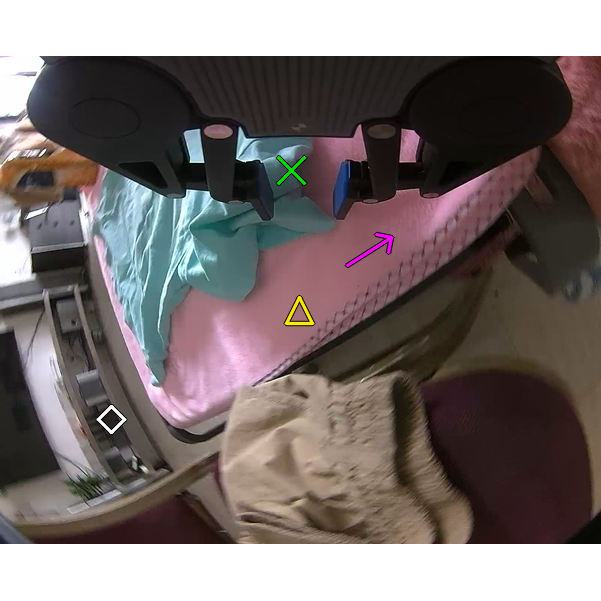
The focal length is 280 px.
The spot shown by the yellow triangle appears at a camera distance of 21 centimetres.
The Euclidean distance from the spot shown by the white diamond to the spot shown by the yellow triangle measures 230 centimetres.
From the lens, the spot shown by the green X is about 16 centimetres away.
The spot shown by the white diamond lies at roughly 162 centimetres from the camera.
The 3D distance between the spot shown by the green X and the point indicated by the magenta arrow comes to 7 centimetres.
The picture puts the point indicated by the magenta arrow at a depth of 16 centimetres.
